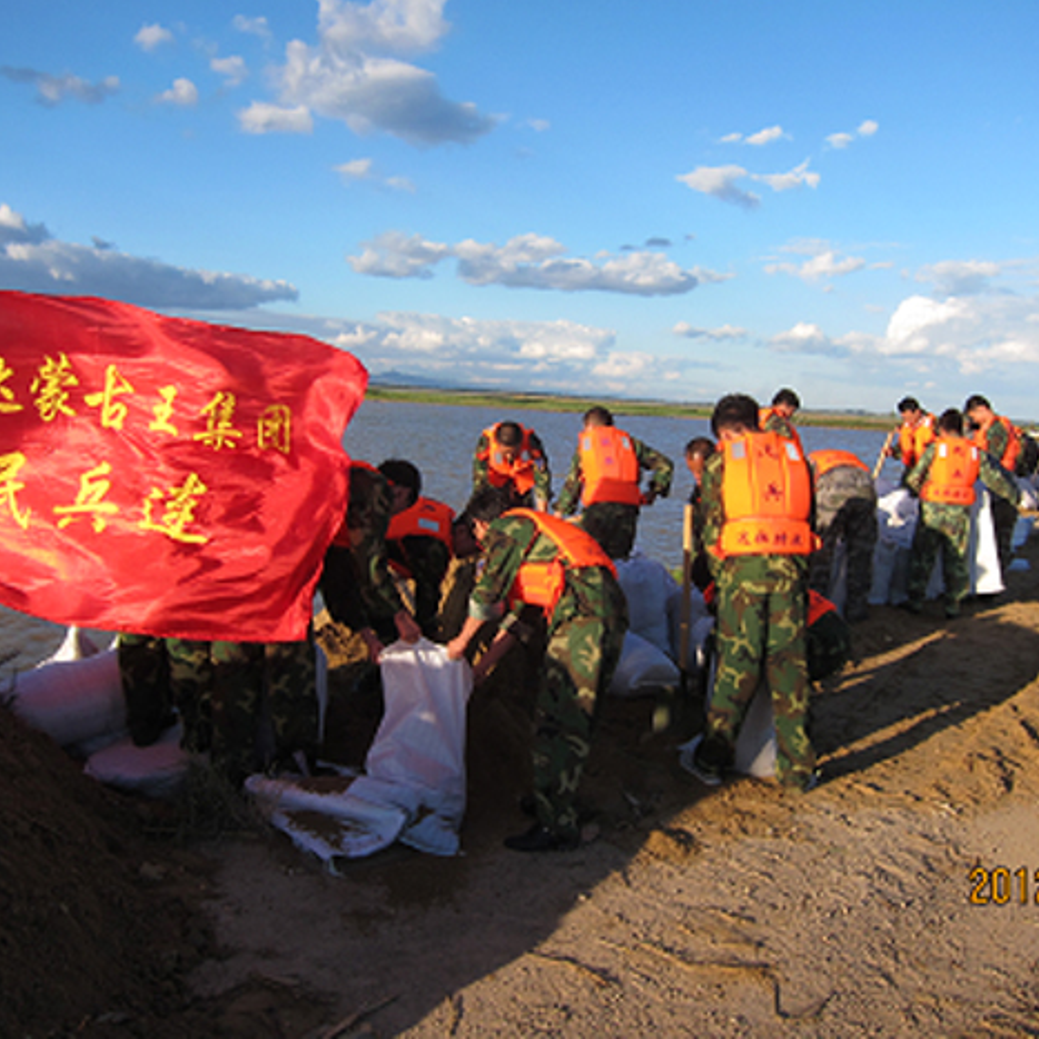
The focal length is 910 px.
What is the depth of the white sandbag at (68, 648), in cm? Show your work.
Opposite edges: (39, 663), (99, 650)
Actual span ≈ 35.2 cm
Span in the image = √((99 - 39)² + (663 - 650)²) = 61 px
Distance = focal length · actual span / span in the image = 910 · 35.2 / 61 = 525.1 cm
